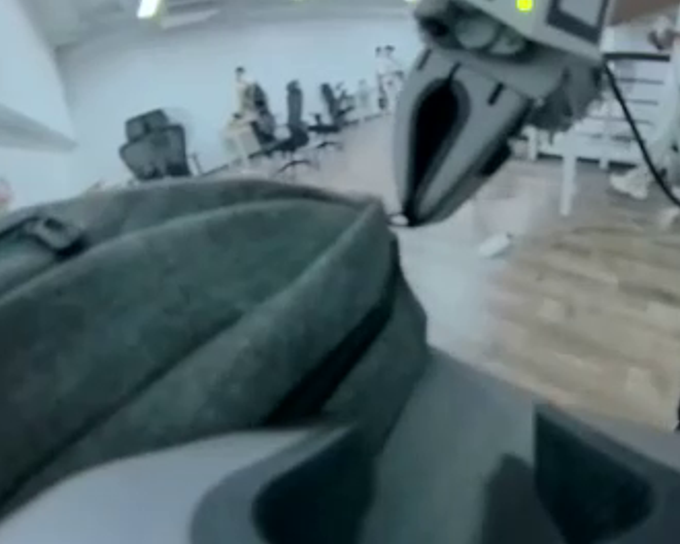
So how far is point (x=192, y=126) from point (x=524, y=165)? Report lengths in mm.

Around 4967 mm, point to point.

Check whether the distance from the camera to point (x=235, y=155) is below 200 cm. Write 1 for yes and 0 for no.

0

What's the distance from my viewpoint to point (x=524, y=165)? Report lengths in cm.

241.0 cm or so.

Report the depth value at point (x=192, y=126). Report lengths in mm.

That's 4874 mm.

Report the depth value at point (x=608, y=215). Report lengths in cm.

Approximately 139.6 cm.

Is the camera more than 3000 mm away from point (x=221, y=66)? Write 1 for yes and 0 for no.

1

